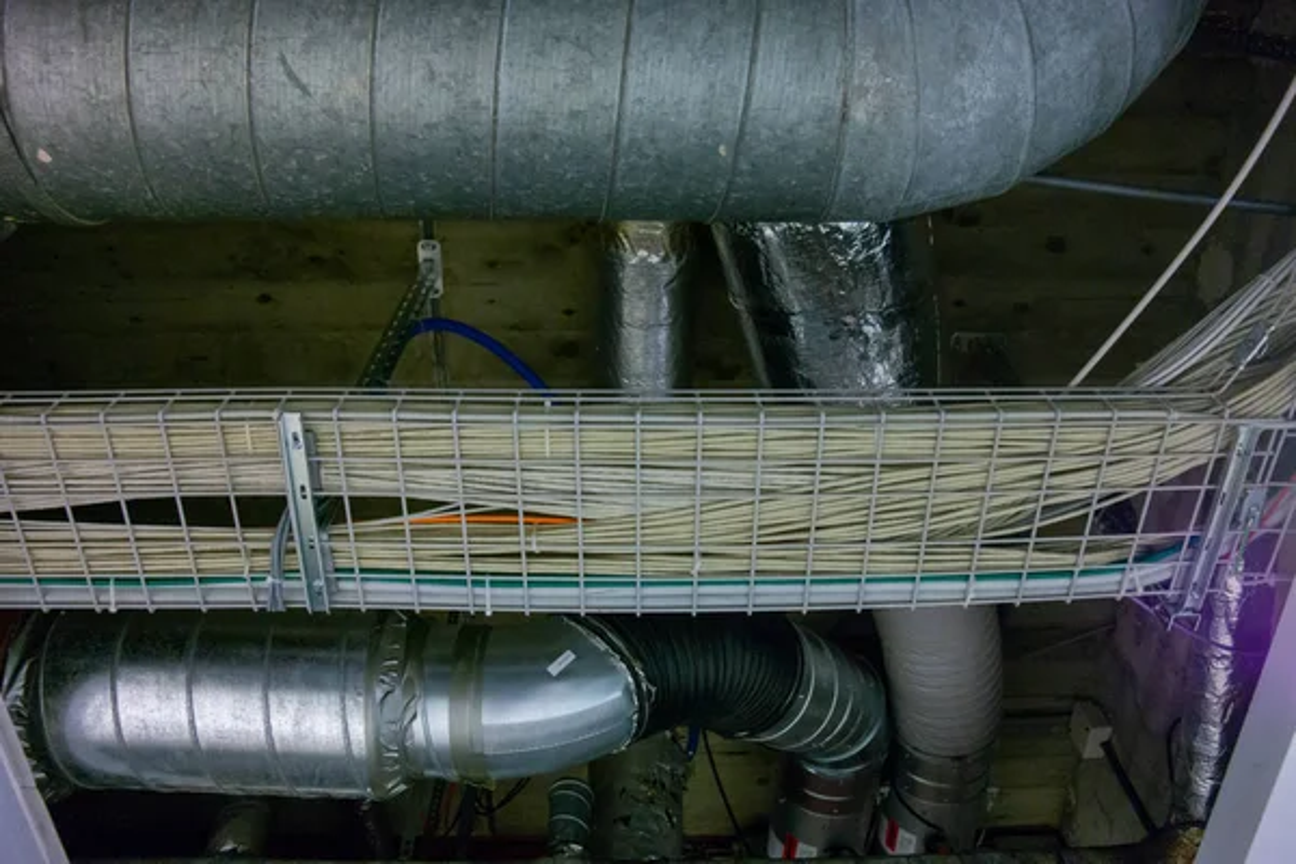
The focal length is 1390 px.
1. For the orange cable near (x=491, y=519) and the pipe insulation sleeve near (x=646, y=305), which is farther from the camera?
1: the orange cable
2: the pipe insulation sleeve
2
2. Let me know whether the black flexible hose near (x=709, y=670) is farther from the camera than 1.2m.
1: No
2: Yes
2
3. Looking at this photo, would you say the blue cable near (x=480, y=342) is nearer to the camera than pixel (x=243, y=87)?
1: Yes
2: No
2
4. So is pixel (x=806, y=137) further from the camera than 3m, would you say?
1: Yes
2: No
2
5. Checking: how far is pixel (x=722, y=344) from my camera right now?
1: 5.2m
2: 2.9m
3: 9.3m
2
6. the depth at pixel (x=912, y=441)?
1: 1.9m
2: 3.5m
3: 1.1m
1
